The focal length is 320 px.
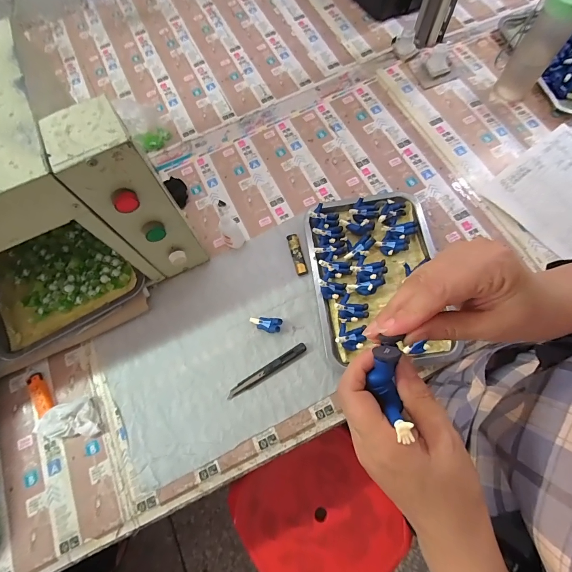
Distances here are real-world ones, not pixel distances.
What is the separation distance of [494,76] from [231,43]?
60.4 centimetres

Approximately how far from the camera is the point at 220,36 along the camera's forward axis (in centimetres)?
78.7

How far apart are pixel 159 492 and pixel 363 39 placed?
97.7 centimetres

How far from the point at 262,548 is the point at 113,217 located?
25.18 inches

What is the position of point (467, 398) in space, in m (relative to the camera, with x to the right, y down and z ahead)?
(0.220, 0.136, 0.390)

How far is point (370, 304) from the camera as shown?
54.1 centimetres

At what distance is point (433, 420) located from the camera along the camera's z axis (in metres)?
0.189

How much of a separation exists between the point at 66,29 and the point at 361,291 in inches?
39.88

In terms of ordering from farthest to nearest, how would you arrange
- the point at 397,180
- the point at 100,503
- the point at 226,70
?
1. the point at 226,70
2. the point at 397,180
3. the point at 100,503

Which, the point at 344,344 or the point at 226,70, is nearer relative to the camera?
the point at 344,344

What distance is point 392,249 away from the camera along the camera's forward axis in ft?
1.827

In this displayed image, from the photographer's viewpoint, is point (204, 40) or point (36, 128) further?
point (204, 40)

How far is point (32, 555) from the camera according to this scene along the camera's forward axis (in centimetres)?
44.3

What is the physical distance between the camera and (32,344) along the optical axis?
53.8 centimetres

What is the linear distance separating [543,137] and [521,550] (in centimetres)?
73.0

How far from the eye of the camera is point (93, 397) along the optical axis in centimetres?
52.0

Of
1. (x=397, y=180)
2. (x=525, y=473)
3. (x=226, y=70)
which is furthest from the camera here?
(x=226, y=70)

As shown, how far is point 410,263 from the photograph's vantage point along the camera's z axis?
0.558m

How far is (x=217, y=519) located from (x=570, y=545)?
1137 millimetres

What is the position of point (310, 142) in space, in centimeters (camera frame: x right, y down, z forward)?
(5.1, -29.9, 66.9)

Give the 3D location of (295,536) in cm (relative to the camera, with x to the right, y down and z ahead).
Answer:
(1.8, 48.3, 62.0)

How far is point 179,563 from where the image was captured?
3.497 feet

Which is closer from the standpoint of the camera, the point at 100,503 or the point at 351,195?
the point at 100,503
